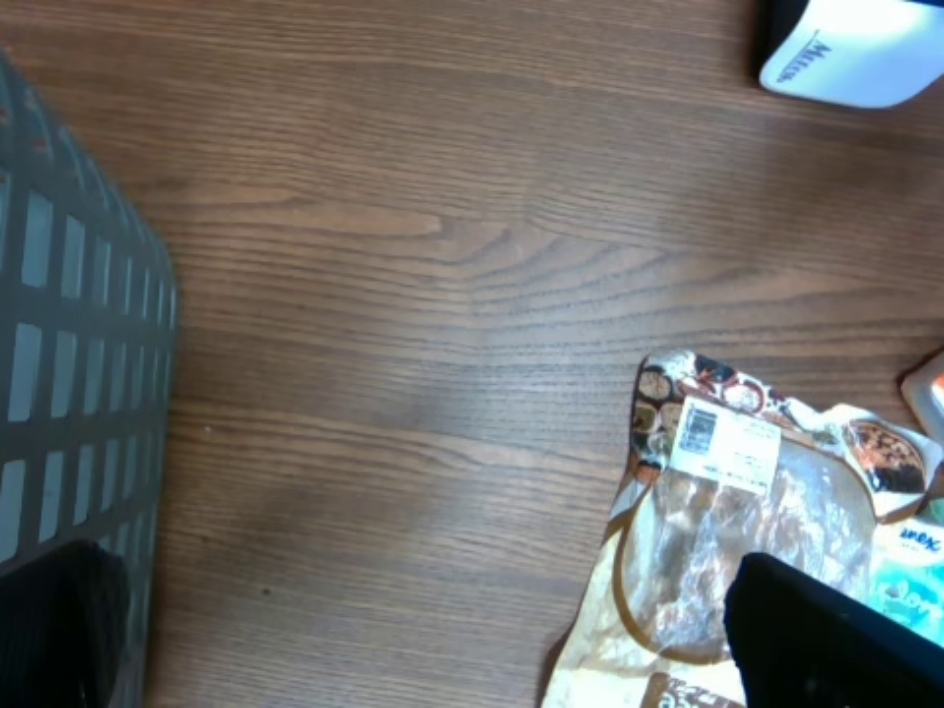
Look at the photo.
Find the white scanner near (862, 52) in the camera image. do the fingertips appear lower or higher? lower
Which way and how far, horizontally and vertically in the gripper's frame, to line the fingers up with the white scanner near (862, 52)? right by 9.0 in / up by 2.7 in
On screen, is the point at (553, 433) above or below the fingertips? above
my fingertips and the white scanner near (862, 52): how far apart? 15.0 in
